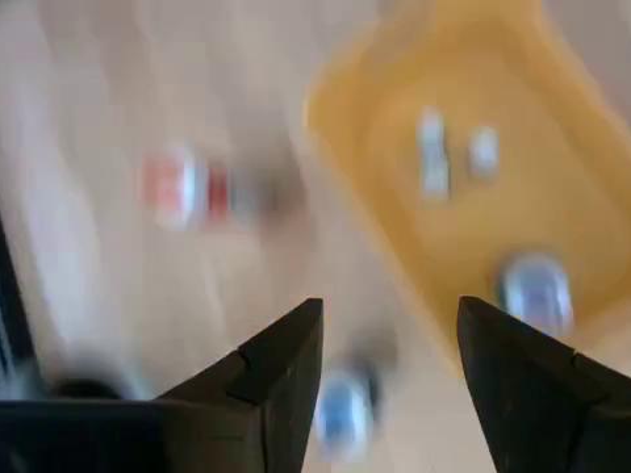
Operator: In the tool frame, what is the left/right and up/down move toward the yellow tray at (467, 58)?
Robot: It's 6.4 cm to the right and 7.3 cm up in the gripper's frame.
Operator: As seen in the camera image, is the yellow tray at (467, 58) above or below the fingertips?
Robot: In the camera image, the yellow tray at (467, 58) is above the fingertips.
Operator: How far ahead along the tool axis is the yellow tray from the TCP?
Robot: About 21.5 cm along the axis.
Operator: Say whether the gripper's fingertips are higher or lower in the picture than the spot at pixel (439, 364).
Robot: In the picture, the gripper's fingertips appear higher than the spot at pixel (439, 364).
